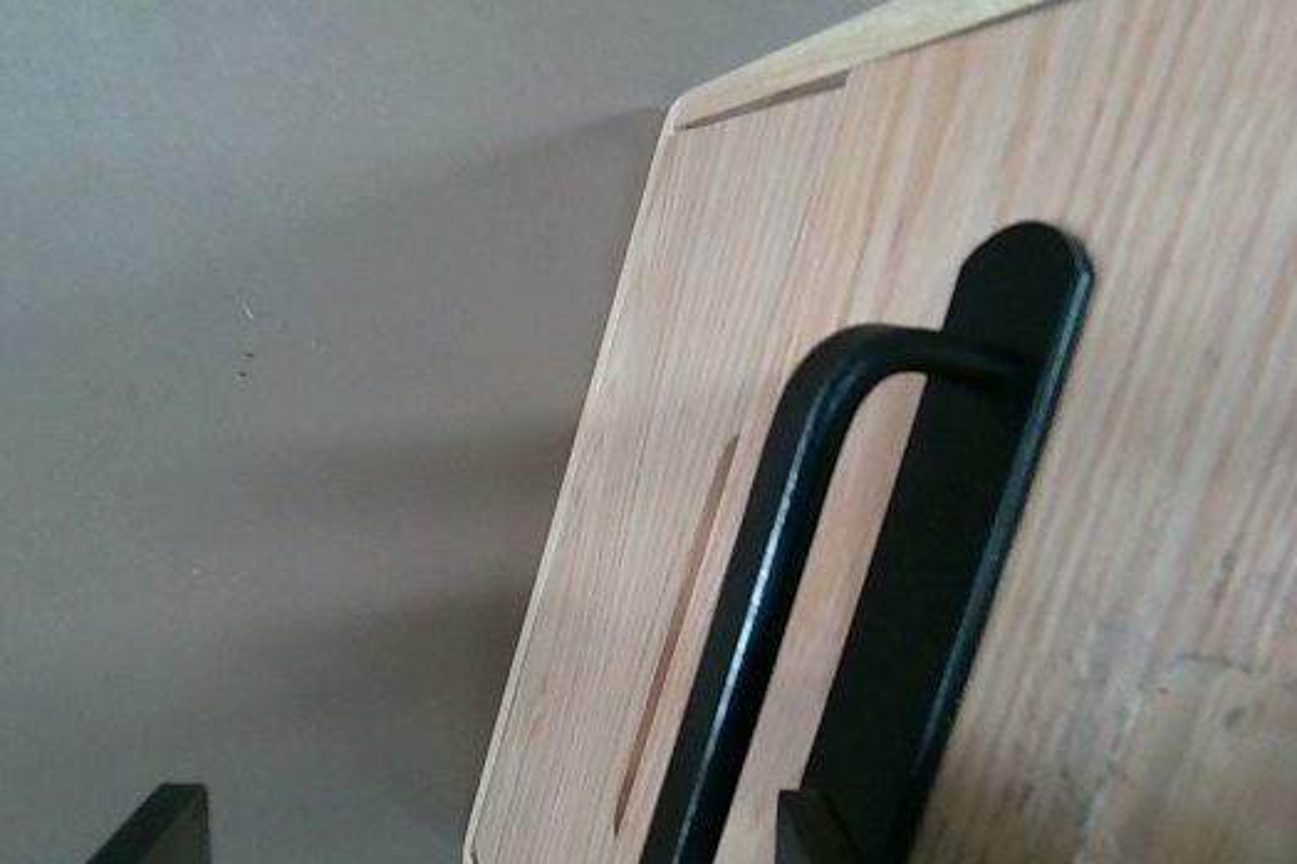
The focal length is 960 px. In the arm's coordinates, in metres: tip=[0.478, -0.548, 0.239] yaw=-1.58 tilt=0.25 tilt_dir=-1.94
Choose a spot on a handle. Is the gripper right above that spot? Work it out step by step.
Handle: at (748, 684)
Where the gripper would land: (388, 437)
Offset right in the image ≈ 0.037 m
Offset up in the image ≈ 0.021 m (measured parallel to the ground, though from here the point appears below the landing spot)
Image right, in the arm's axes = (cos(yaw), sin(yaw)) = (cos(-1.58), sin(-1.58)) = (-0.009, -1.000)
Image up, in the arm's axes = (-sin(yaw), cos(yaw)) = (1.000, -0.009)
Move = offset right × image right + offset up × image up = 0.037 × (-0.009, -1.000) + 0.021 × (1.000, -0.009) = (0.021, -0.037) m
Goal = tip + move = (0.478, -0.548) + (0.021, -0.037) = (0.499, -0.585) m
Distance to move = √(0.021² + (-0.037)²) = 0.043 m
Lined up (within 0.02 m)? 0.043 ≥ 0.02, so no
